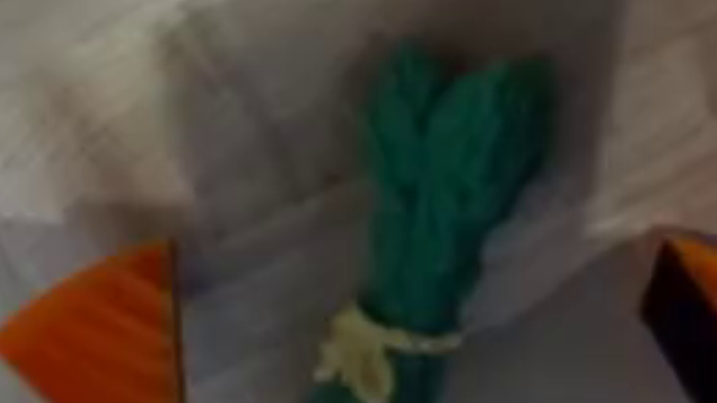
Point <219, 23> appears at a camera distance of 18.6cm.
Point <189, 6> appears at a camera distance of 18.4cm.
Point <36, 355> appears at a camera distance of 13.5cm.
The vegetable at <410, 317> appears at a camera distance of 18.4cm.
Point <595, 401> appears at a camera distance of 22.1cm.
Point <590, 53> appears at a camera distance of 19.7cm.
